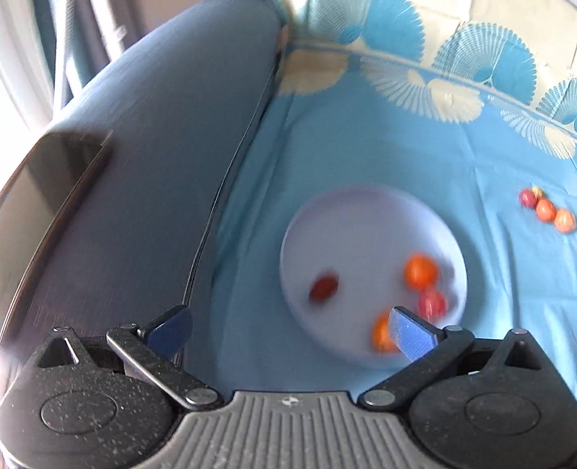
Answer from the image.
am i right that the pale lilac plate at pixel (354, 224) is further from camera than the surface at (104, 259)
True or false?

true

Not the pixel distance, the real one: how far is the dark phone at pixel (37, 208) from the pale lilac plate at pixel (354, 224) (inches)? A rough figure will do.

12 in

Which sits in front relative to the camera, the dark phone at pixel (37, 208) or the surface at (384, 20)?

the dark phone at pixel (37, 208)

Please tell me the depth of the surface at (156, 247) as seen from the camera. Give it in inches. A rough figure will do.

8 in

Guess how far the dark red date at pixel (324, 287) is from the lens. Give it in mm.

276 mm

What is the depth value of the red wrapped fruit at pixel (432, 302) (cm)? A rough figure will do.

26 cm

